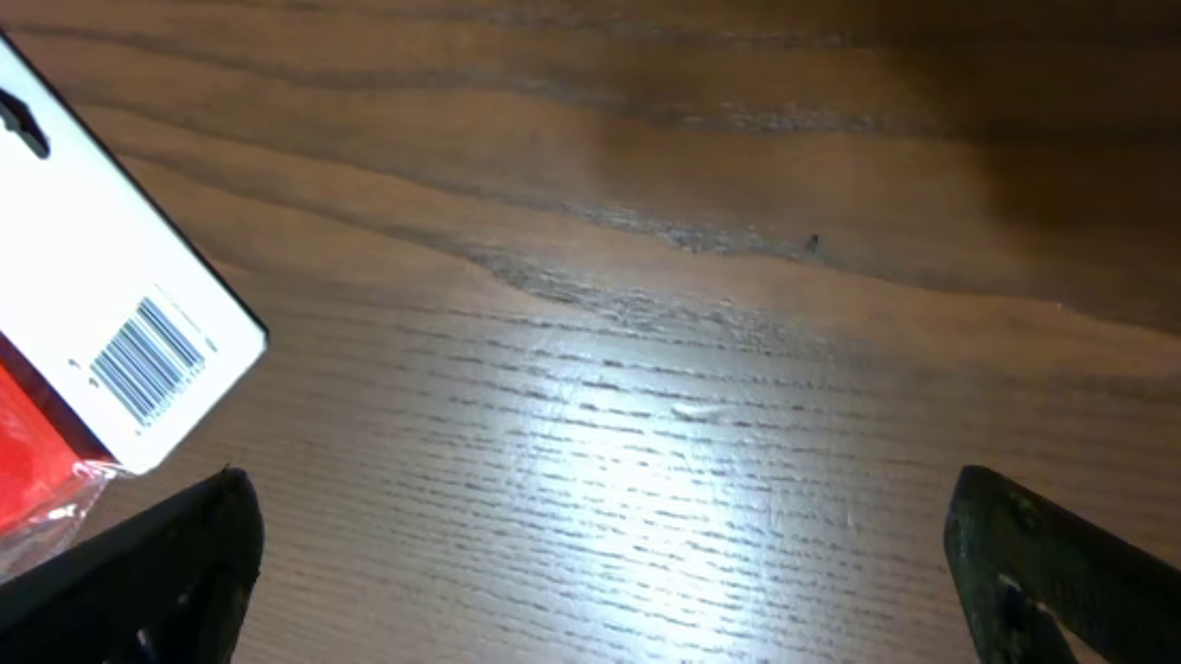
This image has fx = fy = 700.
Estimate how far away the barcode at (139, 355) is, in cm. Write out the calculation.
Real size: about 2.5 cm
Opposite edges: (118, 334), (179, 394)
Apparent size = sqrt((179 - 118)^2 + (394 - 334)^2) = 86 px
Distance from the camera = focal length * real size / apparent size = 700 * 2.5 / 86 = 20.3 cm
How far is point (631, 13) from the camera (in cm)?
14.2
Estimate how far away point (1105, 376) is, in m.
0.133
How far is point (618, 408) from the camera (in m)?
0.165
